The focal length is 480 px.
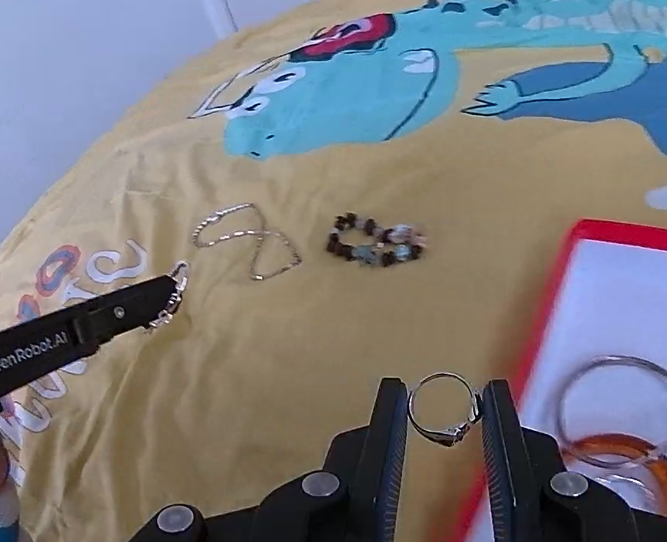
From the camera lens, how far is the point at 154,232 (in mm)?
495

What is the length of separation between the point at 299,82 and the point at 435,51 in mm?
201

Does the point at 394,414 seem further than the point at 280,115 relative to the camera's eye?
No

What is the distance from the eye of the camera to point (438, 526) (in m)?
0.191

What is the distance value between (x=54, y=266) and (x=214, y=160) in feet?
0.844

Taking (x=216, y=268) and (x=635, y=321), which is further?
(x=216, y=268)

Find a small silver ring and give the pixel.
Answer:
[445, 418]

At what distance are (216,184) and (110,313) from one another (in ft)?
1.164

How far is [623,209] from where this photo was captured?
0.887 ft

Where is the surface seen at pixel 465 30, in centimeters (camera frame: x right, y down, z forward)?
(17.1, -34.2, 59.4)

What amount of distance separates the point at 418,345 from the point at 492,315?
4.6cm

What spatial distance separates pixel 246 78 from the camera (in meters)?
0.788

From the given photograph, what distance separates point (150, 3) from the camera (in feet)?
6.192

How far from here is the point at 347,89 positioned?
57.6 centimetres

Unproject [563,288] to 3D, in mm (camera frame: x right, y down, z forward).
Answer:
(119, 9, 227)

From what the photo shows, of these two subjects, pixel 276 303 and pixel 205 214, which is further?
pixel 205 214

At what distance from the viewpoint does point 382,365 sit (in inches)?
10.76

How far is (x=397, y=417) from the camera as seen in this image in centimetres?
9.8
